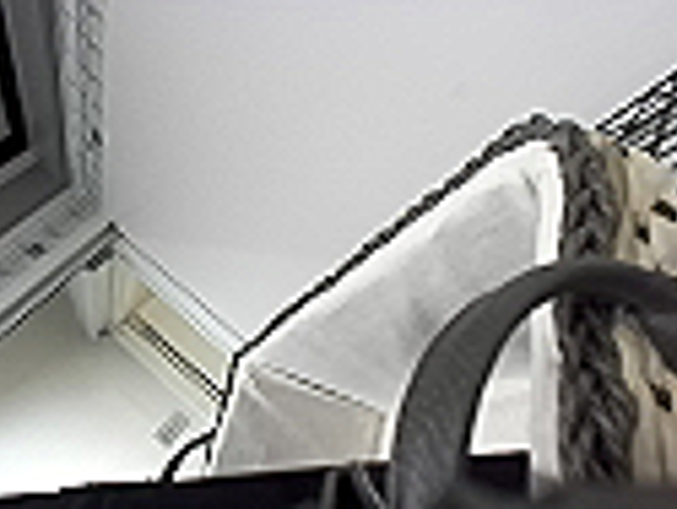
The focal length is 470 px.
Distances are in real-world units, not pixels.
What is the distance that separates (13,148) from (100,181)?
16.81 inches

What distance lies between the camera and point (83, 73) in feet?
3.394

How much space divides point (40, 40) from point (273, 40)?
0.633 m

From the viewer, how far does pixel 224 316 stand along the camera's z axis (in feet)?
5.237

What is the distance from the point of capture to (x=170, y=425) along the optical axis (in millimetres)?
2509

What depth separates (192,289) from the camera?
5.165 feet

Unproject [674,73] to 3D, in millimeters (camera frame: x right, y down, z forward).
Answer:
(335, -182, 500)

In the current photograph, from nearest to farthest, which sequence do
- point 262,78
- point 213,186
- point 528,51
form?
point 528,51, point 262,78, point 213,186

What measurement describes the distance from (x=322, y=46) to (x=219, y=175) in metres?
0.450

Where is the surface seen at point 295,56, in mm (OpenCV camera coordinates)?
(-68, -306, 731)

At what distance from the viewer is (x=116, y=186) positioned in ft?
4.372

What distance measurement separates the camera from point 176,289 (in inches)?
64.05

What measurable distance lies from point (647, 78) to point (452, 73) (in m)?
0.211

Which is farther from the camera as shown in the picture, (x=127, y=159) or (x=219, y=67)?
(x=127, y=159)

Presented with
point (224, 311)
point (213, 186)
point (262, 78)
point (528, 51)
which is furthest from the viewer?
point (224, 311)

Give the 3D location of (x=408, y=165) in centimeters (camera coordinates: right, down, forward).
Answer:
(11.2, -14.3, 77.3)

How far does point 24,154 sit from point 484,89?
1.501 metres

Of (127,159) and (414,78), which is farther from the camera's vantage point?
(127,159)

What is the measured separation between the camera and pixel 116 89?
40.03 inches

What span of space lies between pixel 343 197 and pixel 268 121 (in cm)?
19.8

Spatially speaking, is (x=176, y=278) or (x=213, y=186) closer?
(x=213, y=186)

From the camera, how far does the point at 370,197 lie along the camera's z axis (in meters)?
0.867

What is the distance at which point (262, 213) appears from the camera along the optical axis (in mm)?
1068
